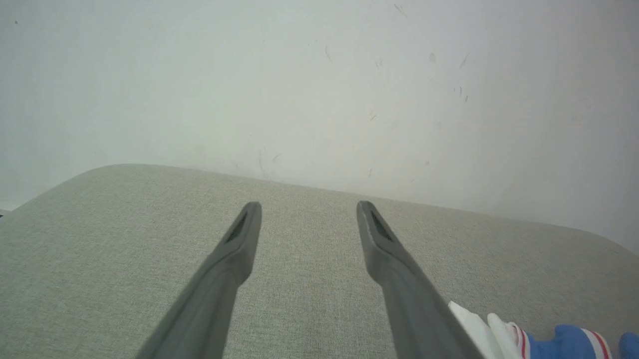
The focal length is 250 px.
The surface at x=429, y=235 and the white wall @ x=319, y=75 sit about 35.9 centimetres from each other.
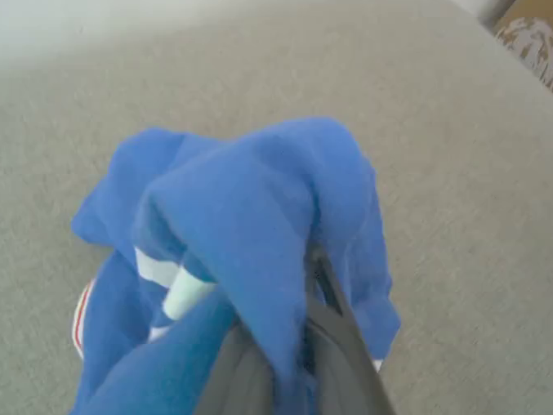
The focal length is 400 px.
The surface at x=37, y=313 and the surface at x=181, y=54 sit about 24.1 centimetres from each other.
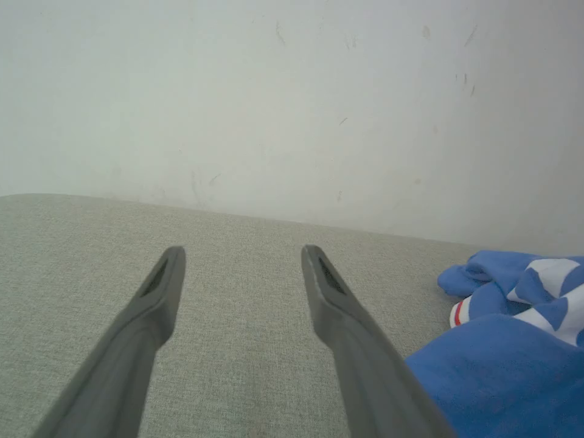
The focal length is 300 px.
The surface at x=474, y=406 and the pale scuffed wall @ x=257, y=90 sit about 44.1 centimetres from each other.
